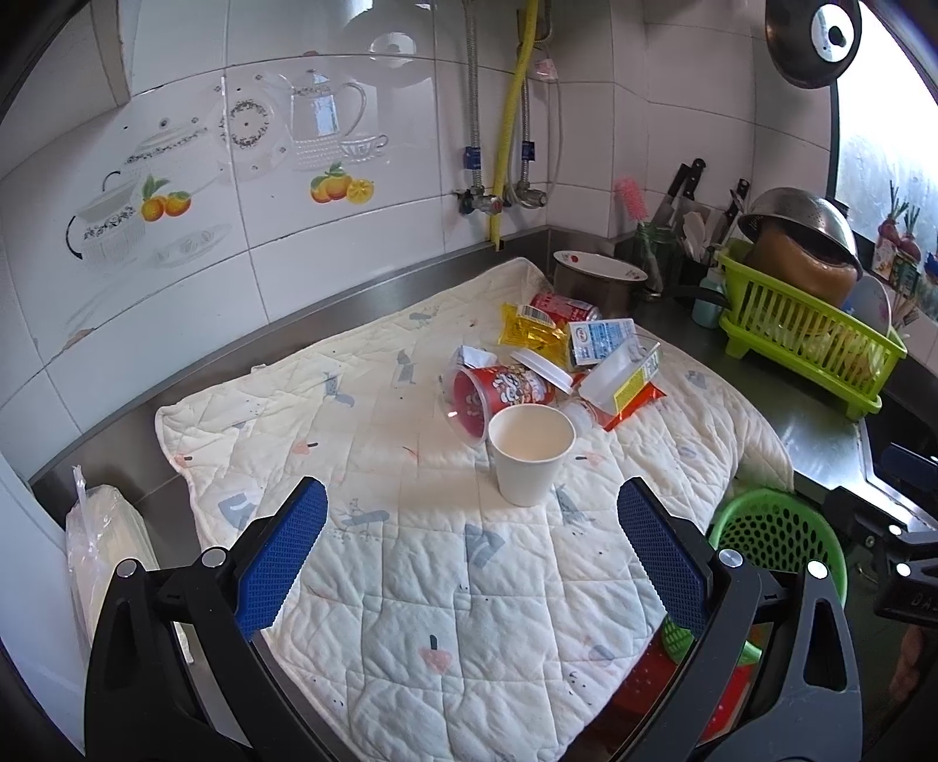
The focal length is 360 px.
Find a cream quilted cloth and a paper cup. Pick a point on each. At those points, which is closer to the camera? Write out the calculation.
Cream quilted cloth: at (447, 620), depth: about 24.4 cm
Paper cup: at (529, 438), depth: about 32.9 cm
Comparison: 24.4 < 32.9
Closer to the camera: cream quilted cloth
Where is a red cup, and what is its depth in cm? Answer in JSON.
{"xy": [483, 393], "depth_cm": 36.2}
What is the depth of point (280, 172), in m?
0.349
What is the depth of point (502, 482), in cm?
32.5
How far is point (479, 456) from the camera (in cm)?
39.2
